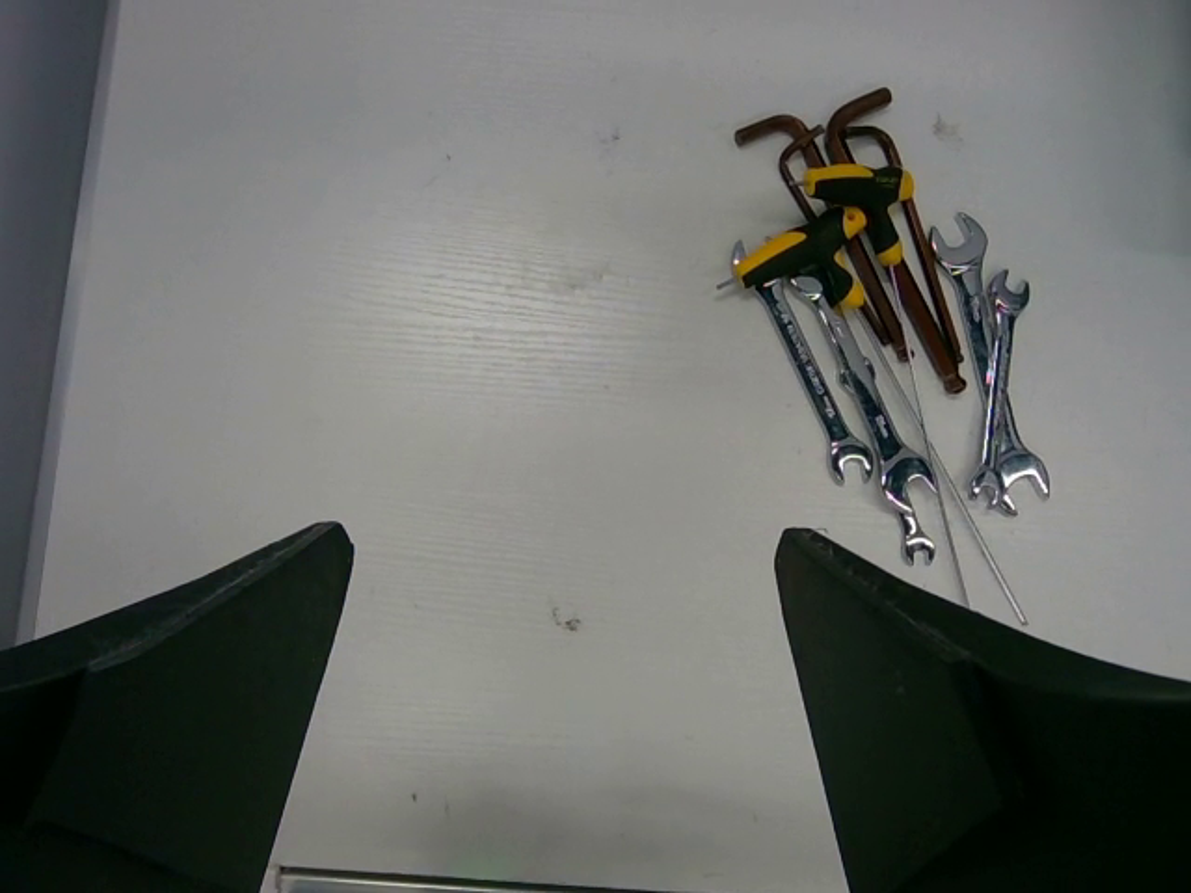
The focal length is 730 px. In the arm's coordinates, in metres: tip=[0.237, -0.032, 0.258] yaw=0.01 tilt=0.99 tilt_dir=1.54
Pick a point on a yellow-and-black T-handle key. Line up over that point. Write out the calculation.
Yellow-and-black T-handle key: at (808, 250)
Where the gripper would land: (550, 536)
Gap right in the picture ~ 0.135 m
Gap up in the picture ~ 0.152 m
Picture right, in the arm's axes = (cos(yaw), sin(yaw)) = (cos(0.01), sin(0.01)) = (1.000, 0.010)
Picture up, in the arm's axes = (-sin(yaw), cos(yaw)) = (-0.010, 1.000)
Move = gap right * picture right + gap up * picture up = 0.135 * (1.000, 0.010) + 0.152 * (-0.010, 1.000) = (0.133, 0.153) m
Target = tip + move = (0.237, -0.032) + (0.133, 0.153) = (0.370, 0.121) m
Distance to move = sqrt(0.133**2 + 0.153**2) = 0.203 m
Lined up before the move (within 0.02 m)? 0.203 >= 0.02, so no
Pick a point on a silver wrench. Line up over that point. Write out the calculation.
Silver wrench: at (899, 466)
Where the gripper would land: (550, 536)
Gap right in the picture ~ 0.189 m
Gap up in the picture ~ 0.039 m
Picture right, in the arm's axes = (cos(yaw), sin(yaw)) = (cos(0.01), sin(0.01)) = (1.000, 0.010)
Picture up, in the arm's axes = (-sin(yaw), cos(yaw)) = (-0.010, 1.000)
Move = gap right * picture right + gap up * picture up = 0.189 * (1.000, 0.010) + 0.039 * (-0.010, 1.000) = (0.189, 0.041) m
Target = tip + move = (0.237, -0.032) + (0.189, 0.041) = (0.426, 0.009) m
Distance to move = sqrt(0.189**2 + 0.041**2) = 0.193 m
Lined up before the move (within 0.02 m)? 0.193 >= 0.02, so no
